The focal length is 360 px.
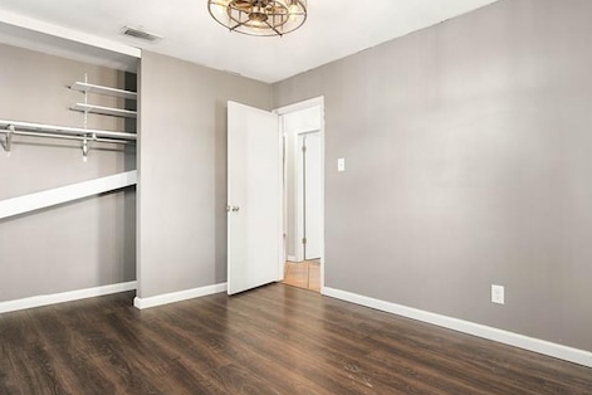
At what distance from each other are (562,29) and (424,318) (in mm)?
2343

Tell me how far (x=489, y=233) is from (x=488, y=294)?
0.47 metres

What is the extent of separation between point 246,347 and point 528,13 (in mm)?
3076

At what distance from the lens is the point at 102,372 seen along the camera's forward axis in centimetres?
220

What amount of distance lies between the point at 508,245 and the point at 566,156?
0.70m

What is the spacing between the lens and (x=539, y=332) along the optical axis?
7.74 ft

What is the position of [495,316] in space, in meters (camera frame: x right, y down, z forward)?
(1.49, 0.89, 2.58)

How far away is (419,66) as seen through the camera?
309 centimetres

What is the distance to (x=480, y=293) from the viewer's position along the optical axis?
8.73 ft

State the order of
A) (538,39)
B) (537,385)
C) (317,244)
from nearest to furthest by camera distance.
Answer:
(537,385), (538,39), (317,244)

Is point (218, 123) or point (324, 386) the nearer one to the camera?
point (324, 386)

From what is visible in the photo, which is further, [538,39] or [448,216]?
[448,216]

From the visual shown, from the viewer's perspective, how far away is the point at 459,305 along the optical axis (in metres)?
2.78

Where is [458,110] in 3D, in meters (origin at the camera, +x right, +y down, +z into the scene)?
(1.31, -0.70, 2.82)

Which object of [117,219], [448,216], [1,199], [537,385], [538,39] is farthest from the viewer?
[117,219]

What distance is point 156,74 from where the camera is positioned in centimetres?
365

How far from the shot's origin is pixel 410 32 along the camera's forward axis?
3121mm

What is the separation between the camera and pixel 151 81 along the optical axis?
11.9 feet

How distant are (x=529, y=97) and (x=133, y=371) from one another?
3174mm

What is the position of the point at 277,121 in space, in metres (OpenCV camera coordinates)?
(-0.23, -0.94, 4.45)

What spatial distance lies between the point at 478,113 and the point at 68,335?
11.8ft

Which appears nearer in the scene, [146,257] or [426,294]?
[426,294]

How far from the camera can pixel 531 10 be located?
96.2 inches
